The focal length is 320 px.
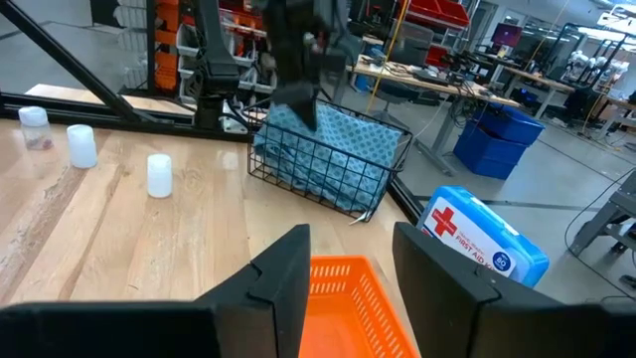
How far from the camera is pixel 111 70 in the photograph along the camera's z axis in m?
3.061

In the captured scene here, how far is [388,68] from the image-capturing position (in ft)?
8.544

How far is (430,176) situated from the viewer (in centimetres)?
292.1

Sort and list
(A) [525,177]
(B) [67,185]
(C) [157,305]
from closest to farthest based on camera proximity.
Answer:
(C) [157,305] → (B) [67,185] → (A) [525,177]

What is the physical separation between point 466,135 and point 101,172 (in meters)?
3.429

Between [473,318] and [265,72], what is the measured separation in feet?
7.941

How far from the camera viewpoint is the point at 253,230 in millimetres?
475

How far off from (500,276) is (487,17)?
5.671m

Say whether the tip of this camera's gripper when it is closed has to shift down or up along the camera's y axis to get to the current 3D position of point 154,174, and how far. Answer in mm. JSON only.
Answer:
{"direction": "up", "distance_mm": 28}

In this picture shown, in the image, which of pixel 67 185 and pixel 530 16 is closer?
pixel 67 185

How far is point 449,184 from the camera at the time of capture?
9.359 feet

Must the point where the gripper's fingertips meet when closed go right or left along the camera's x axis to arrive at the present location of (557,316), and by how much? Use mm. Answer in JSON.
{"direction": "right", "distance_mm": 20}

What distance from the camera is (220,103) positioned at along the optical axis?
66.3 centimetres

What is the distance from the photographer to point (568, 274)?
6.846 feet

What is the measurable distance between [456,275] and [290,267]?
0.118ft

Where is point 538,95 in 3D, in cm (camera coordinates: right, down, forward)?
(340.1, -132.4, 494.6)

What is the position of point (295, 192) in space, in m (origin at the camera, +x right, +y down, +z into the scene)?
(-0.043, 0.020, 0.588)

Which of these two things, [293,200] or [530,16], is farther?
[530,16]

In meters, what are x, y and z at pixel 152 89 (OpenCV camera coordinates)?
(-1.307, -0.724, 2.506)

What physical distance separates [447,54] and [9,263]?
3720 mm

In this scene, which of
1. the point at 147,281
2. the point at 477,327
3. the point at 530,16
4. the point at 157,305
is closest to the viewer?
the point at 157,305

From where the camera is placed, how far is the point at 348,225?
21.28 inches

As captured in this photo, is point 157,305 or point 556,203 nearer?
point 157,305

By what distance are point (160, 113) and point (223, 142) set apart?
0.489ft

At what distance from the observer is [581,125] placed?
4.817m

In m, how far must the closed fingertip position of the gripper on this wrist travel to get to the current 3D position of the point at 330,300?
0.315

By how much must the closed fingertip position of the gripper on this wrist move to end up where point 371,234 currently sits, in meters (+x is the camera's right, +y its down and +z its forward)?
(0.076, 0.069, 0.425)
